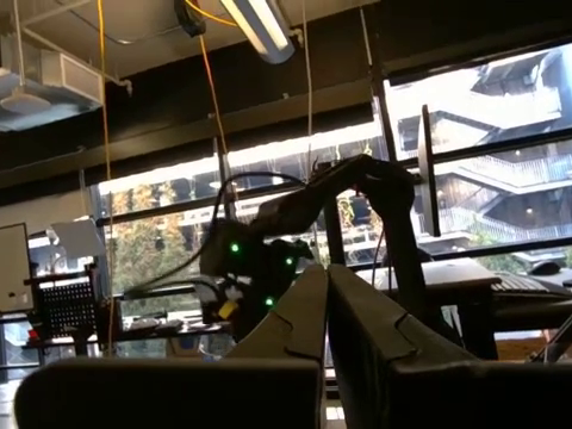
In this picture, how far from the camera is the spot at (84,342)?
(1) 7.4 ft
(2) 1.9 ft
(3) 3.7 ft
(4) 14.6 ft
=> (1)
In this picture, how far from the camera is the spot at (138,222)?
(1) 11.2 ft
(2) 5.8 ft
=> (1)
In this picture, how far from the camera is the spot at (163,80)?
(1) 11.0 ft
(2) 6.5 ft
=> (1)
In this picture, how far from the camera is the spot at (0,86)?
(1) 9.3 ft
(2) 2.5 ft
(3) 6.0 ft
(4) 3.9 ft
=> (1)
